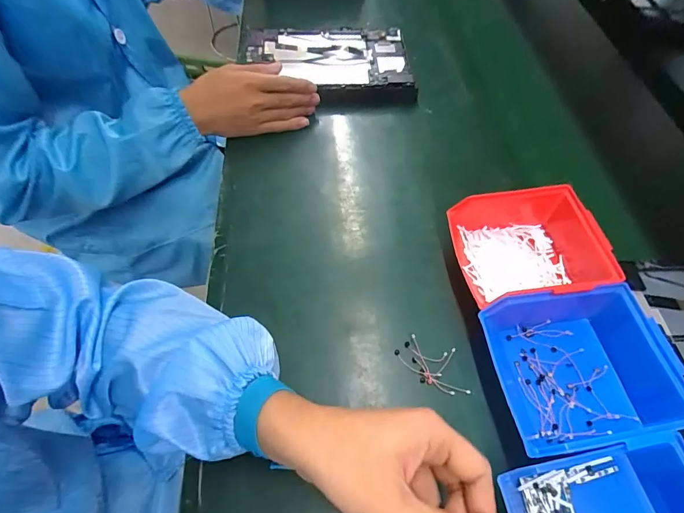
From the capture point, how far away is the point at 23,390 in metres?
0.27

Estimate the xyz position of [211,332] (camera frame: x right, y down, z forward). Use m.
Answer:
(-0.095, 0.056, 0.288)

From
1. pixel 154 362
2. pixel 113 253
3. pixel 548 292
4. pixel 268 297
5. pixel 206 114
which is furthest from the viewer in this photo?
pixel 113 253

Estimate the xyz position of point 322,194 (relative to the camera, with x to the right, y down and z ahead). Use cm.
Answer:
(-2.3, -7.5, 46.7)

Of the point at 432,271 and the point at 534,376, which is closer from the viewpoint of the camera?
the point at 534,376

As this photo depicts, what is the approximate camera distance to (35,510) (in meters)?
0.28

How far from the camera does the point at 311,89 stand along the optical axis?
506 mm

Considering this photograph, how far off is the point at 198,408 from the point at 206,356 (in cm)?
3.5

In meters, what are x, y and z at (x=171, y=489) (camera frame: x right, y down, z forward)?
(-0.178, 0.245, 0.418)

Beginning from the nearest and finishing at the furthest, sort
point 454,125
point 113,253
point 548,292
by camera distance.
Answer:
point 548,292 → point 454,125 → point 113,253

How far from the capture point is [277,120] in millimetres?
504

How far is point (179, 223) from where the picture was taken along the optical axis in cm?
66.4

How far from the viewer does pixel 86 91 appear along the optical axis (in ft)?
1.74

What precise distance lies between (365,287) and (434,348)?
0.09 meters

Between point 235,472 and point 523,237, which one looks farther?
point 523,237

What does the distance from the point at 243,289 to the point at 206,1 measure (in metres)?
1.76

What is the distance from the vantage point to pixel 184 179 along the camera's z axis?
2.265ft

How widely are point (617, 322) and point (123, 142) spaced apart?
1.782 ft

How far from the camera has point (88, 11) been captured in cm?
49.8

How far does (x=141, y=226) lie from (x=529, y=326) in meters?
0.59

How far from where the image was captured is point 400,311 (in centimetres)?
38.2

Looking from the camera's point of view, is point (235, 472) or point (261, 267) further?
point (261, 267)

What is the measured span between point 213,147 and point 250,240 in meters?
0.36
